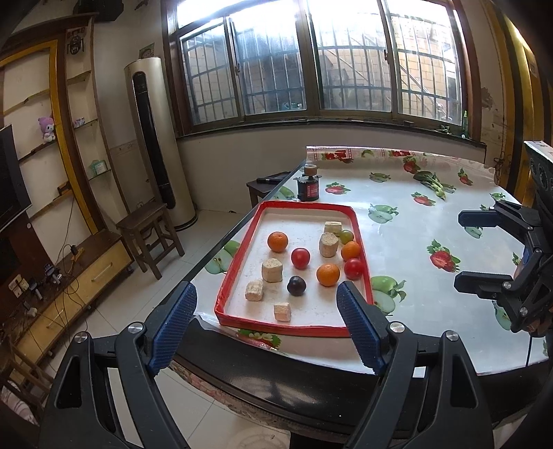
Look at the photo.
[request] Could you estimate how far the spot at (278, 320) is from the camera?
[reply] 26.4 cm
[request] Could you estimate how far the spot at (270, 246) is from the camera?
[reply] 37.1 cm
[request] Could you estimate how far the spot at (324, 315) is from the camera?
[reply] 26.4 cm
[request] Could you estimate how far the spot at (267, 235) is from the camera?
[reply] 42.5 cm
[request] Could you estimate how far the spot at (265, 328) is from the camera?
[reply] 23.8 cm
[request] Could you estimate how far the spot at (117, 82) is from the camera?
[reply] 126.3 cm
